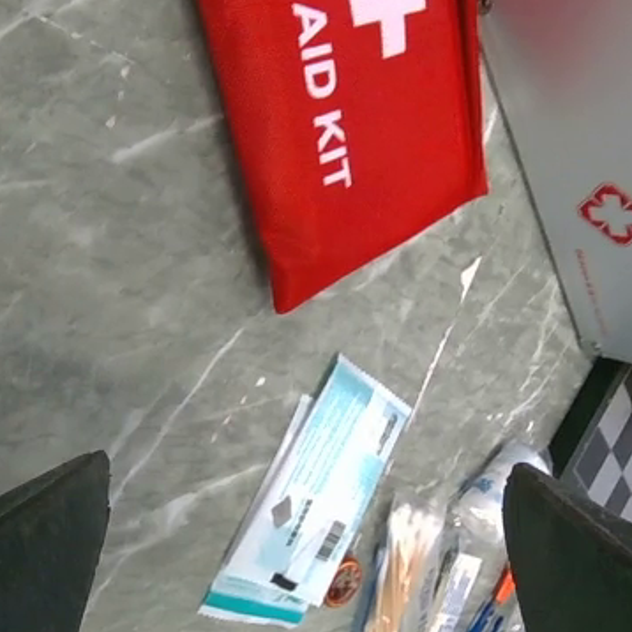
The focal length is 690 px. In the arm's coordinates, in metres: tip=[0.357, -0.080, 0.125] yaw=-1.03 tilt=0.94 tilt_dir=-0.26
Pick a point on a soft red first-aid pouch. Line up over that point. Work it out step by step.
Soft red first-aid pouch: at (346, 59)
Where the gripper would land: (77, 372)
Gap right in the picture ~ 0.089 m
Gap up in the picture ~ 0.102 m
Picture right, in the arm's axes = (cos(yaw), sin(yaw)) = (cos(-1.03), sin(-1.03)) = (0.515, -0.857)
Picture up, in the arm's axes = (-sin(yaw), cos(yaw)) = (0.857, 0.515)
Move = gap right * picture right + gap up * picture up = 0.089 * (0.515, -0.857) + 0.102 * (0.857, 0.515) = (0.133, -0.024) m
New position = tip + move = (0.357, -0.080) + (0.133, -0.024) = (0.490, -0.104) m
Length of the move = sqrt(0.133**2 + (-0.024)**2) = 0.135 m
Lined up already (within 0.02 m)? 0.135 >= 0.02, so no
